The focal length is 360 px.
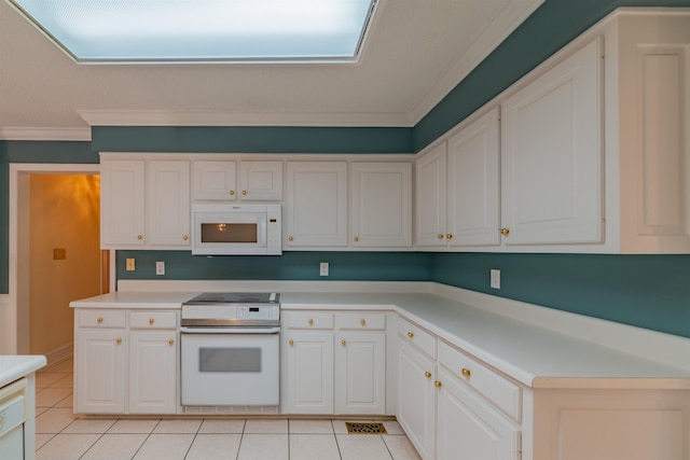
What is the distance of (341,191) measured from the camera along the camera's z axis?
2992 mm

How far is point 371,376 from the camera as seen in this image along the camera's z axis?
2.64 metres

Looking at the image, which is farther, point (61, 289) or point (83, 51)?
point (61, 289)

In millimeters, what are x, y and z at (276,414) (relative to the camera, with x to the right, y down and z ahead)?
(-505, 1360, 2654)

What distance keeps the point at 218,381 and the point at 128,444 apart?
633 mm

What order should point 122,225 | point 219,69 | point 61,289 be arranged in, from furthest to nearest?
1. point 61,289
2. point 122,225
3. point 219,69

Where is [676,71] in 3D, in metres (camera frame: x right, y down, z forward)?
(1.00, -0.48, 1.08)

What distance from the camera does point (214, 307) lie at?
2.62m

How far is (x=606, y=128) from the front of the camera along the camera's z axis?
1122 millimetres

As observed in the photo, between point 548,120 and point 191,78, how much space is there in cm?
213

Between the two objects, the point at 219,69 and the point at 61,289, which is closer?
the point at 219,69

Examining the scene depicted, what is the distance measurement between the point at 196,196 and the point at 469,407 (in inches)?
97.8

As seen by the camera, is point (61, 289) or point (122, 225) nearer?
point (122, 225)

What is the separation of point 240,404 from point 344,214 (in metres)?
1.62

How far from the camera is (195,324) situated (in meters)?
2.60

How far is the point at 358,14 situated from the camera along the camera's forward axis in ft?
5.92

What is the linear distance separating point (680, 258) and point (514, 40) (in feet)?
3.96

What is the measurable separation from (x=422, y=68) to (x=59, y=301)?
15.2 ft

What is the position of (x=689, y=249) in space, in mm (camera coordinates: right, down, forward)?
(1024, 58, 1069)

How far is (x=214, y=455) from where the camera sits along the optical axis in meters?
2.23

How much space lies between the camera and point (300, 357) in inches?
104

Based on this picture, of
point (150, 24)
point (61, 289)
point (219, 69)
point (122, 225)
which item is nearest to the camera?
point (150, 24)

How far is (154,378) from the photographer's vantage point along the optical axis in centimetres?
262
